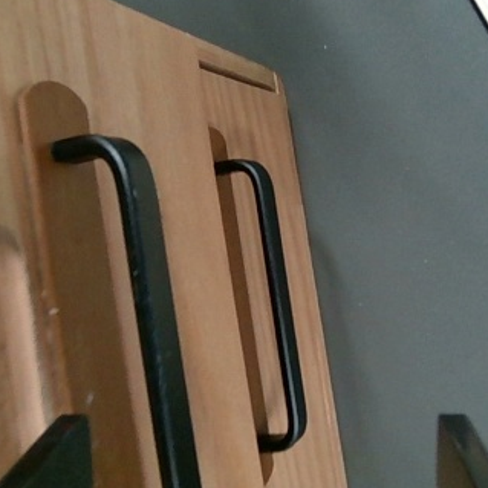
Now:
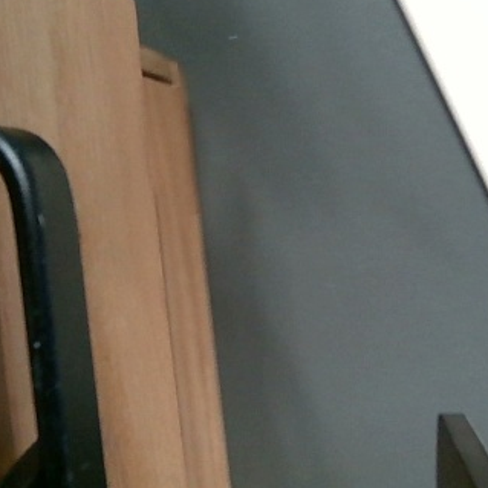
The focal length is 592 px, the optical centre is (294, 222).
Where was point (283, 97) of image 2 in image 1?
[373, 95]
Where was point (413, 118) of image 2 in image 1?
out of view
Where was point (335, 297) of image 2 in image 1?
[430, 271]
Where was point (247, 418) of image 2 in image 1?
[353, 386]
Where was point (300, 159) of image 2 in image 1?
[391, 149]
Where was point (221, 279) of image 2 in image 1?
[324, 261]
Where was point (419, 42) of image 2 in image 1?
out of view
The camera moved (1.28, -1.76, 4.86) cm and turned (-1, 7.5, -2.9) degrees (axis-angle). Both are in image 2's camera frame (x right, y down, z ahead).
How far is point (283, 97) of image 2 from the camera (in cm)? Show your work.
Match in image 1: (373, 95)
Lens distortion: small
Corrected for the turn = (373, 95) rotated by (1, -7.5, 2.9) degrees = (302, 88)
Shift in x = 302 - 283 = 19 px
Pixels from centre = 302 - 294 = 8 px
Depth = (focal length * move right - pixels from centre * move ahead) / shift = (592 * 1.28 - 8 * 4.86) / 19 = (757.76 - 38.88) / 19 = 718.88 / 19 = 37.8 cm
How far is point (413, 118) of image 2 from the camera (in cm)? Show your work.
Match in image 1: out of view, so can't triangulate
Estimated depth: about 35.9 cm
